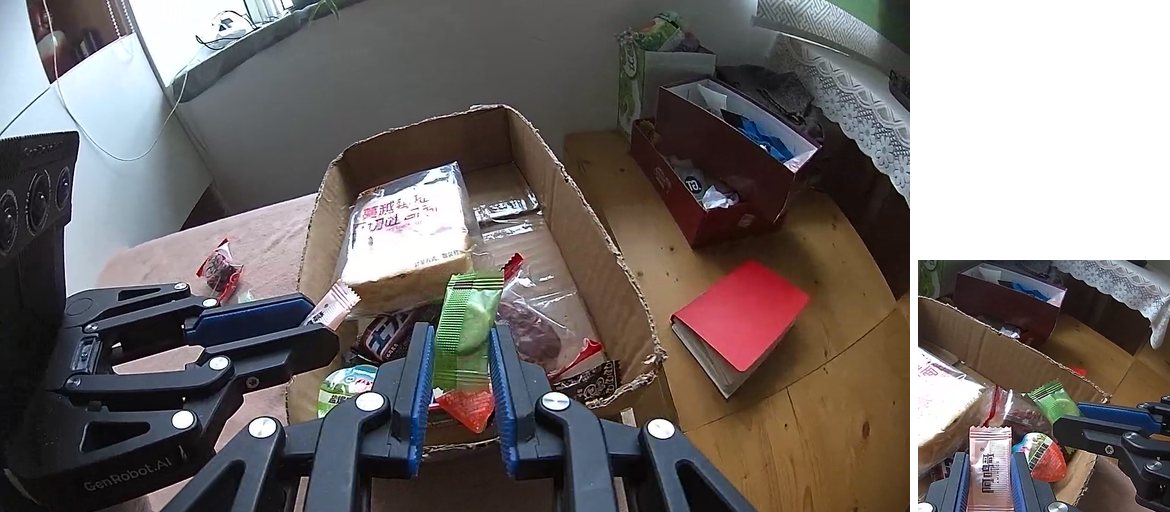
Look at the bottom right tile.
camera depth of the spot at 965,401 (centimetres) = 18.7
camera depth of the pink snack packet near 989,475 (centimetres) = 11.3
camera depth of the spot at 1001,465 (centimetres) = 11.6
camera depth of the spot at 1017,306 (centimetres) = 68.2
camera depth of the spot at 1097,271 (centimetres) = 95.6
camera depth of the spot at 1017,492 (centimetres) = 9.2
